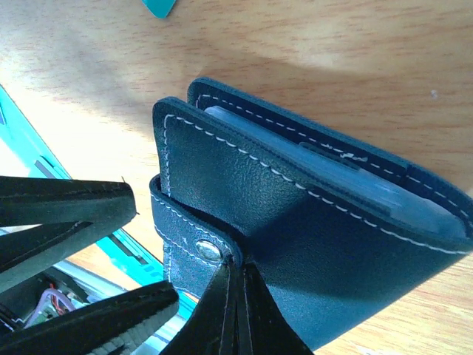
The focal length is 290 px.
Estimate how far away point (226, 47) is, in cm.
7.0
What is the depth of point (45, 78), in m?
0.116
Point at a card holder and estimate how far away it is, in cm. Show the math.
Pixel: (334, 259)
Edges: (161, 171), (423, 280)
Span in the image = sqrt((423 - 161)^2 + (280 - 171)^2) = 284 px
Real span ≈ 7.2 cm
Distance from the camera = focal length * real span / span in the image = 290 * 7.2 / 284 = 7.4 cm
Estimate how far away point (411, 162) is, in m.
0.064
